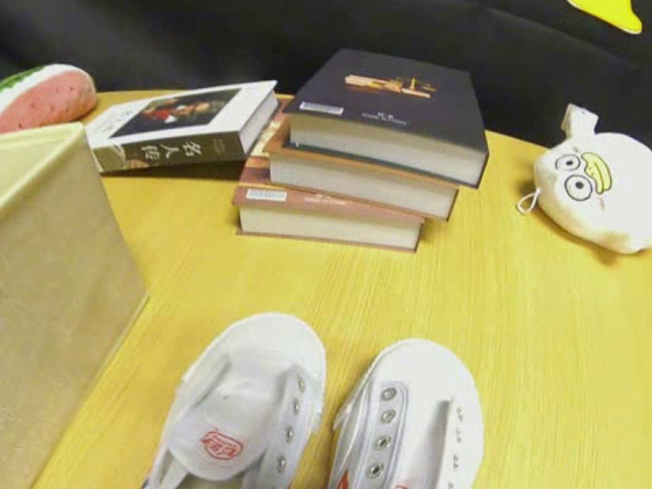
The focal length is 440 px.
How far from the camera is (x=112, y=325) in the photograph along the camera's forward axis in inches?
11.48

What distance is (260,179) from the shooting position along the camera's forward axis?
403 millimetres

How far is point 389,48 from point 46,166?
0.63 meters

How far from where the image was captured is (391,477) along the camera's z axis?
0.619 ft

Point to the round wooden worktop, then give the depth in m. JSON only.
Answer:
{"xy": [571, 381], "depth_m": 0.295}

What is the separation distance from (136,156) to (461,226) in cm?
34.4

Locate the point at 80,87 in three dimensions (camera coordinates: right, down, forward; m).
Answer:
(-0.349, -0.303, 0.580)

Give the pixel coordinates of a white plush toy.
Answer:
(609, 190)

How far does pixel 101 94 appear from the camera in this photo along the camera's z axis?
731mm

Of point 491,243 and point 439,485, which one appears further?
point 491,243

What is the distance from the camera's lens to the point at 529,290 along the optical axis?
37.1cm

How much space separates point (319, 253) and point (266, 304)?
0.08 meters

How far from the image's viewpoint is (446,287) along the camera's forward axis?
36.6cm

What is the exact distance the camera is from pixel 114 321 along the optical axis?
0.965 feet

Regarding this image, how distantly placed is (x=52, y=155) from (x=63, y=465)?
0.744 ft

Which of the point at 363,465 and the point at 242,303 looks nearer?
the point at 363,465

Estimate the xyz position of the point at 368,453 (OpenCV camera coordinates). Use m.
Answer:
(0.027, 0.121, 0.208)

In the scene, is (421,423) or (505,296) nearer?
(421,423)

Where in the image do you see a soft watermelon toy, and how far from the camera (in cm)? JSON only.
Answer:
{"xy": [34, 99], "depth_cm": 50.0}

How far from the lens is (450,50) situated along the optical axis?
2.154ft
